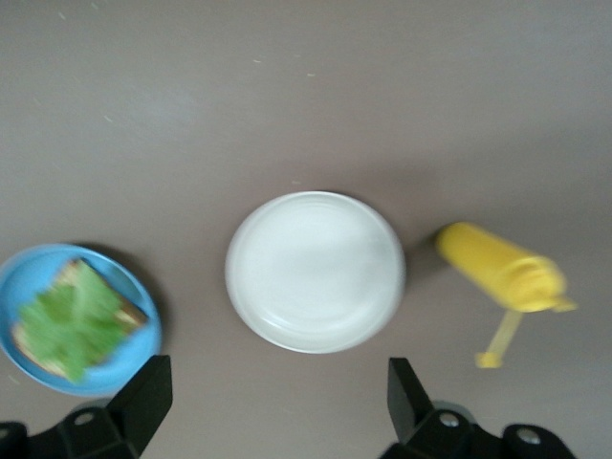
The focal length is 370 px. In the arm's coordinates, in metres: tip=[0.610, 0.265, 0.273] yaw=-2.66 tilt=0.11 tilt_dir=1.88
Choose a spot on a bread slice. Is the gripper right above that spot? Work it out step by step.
Bread slice: at (130, 317)
Going straight down, the gripper lands at: (301, 230)
Gap right in the picture ≈ -0.205 m
Gap up in the picture ≈ -0.103 m
Picture right, in the arm's axes = (cos(yaw), sin(yaw)) = (cos(-2.66), sin(-2.66)) = (-0.886, -0.463)
Picture up, in the arm's axes = (-sin(yaw), cos(yaw)) = (0.463, -0.886)
Move = gap right · picture right + gap up · picture up = -0.205 · (-0.886, -0.463) + (-0.103) · (0.463, -0.886) = (0.134, 0.186) m
New position = tip + move = (0.610, 0.265) + (0.134, 0.186) = (0.744, 0.451) m
Distance to move = √(0.134² + 0.186²) = 0.229 m
Lined up (within 0.02 m)? 0.229 ≥ 0.02, so no
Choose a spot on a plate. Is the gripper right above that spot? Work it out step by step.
Plate: at (316, 267)
Going straight down, the gripper lands at: (301, 230)
Gap right in the picture ≈ 0.018 m
Gap up in the picture ≈ -0.046 m
Picture right, in the arm's axes = (cos(yaw), sin(yaw)) = (cos(-2.66), sin(-2.66)) = (-0.886, -0.463)
Picture up, in the arm's axes = (-sin(yaw), cos(yaw)) = (0.463, -0.886)
Move = gap right · picture right + gap up · picture up = 0.018 · (-0.886, -0.463) + (-0.046) · (0.463, -0.886) = (-0.037, 0.032) m
New position = tip + move = (0.610, 0.265) + (-0.037, 0.032) = (0.573, 0.297) m
Distance to move = √((-0.037)² + 0.032²) = 0.049 m
Lined up (within 0.02 m)? 0.049 ≥ 0.02, so no
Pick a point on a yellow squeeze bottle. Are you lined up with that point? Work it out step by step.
Yellow squeeze bottle: at (521, 279)
Going straight down, the gripper lands at: (301, 230)
Gap right in the picture ≈ 0.183 m
Gap up in the picture ≈ -0.013 m
Picture right, in the arm's axes = (cos(yaw), sin(yaw)) = (cos(-2.66), sin(-2.66)) = (-0.886, -0.463)
Picture up, in the arm's axes = (-sin(yaw), cos(yaw)) = (0.463, -0.886)
Move = gap right · picture right + gap up · picture up = 0.183 · (-0.886, -0.463) + (-0.013) · (0.463, -0.886) = (-0.168, -0.073) m
New position = tip + move = (0.610, 0.265) + (-0.168, -0.073) = (0.442, 0.192) m
Distance to move = √((-0.168)² + (-0.073)²) = 0.183 m
Lined up (within 0.02 m)? 0.183 ≥ 0.02, so no
